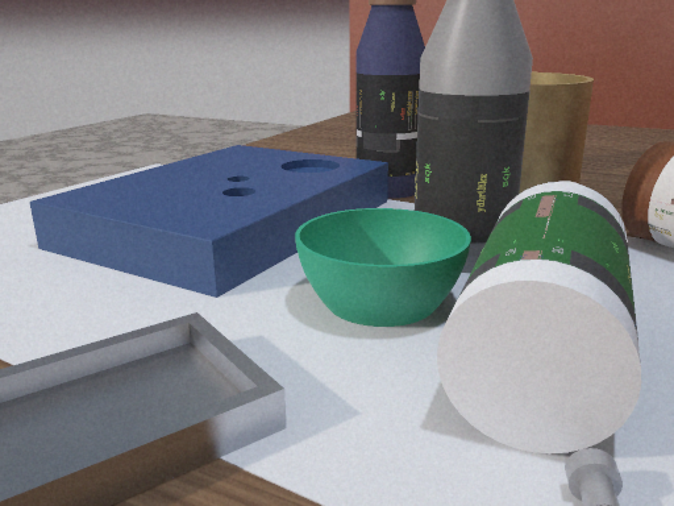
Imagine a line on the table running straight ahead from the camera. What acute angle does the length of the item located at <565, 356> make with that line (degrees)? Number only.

22

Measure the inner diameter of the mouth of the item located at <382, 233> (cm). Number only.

7

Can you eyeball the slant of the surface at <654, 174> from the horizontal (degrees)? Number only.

57

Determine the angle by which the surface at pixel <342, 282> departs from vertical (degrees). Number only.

14

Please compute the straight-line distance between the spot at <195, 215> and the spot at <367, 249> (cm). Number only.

8

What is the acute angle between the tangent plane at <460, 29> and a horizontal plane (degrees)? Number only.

66

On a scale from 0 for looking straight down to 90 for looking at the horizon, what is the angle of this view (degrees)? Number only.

69

